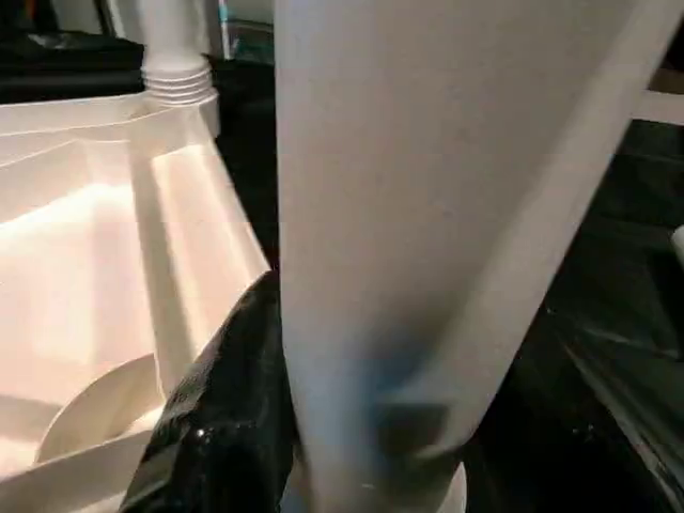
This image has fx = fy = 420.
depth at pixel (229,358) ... 0.066 m
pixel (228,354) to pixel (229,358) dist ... 0.001 m
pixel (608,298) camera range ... 0.208 m
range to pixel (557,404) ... 0.062 m
